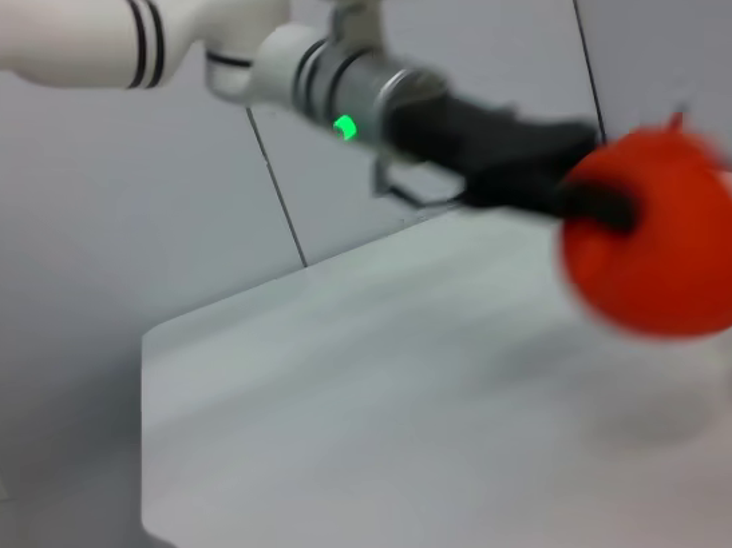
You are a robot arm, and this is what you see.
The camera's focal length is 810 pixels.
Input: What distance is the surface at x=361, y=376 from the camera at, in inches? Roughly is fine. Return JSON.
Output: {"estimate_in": 24}
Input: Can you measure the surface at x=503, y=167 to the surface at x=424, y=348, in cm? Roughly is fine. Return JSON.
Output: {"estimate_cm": 24}
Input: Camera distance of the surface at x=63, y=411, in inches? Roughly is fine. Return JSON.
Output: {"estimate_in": 35}
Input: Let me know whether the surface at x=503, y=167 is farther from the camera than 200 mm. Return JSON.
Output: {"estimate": true}
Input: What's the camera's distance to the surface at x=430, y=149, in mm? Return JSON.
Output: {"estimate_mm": 438}
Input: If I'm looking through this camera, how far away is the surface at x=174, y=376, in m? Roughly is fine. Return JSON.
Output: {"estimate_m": 0.73}
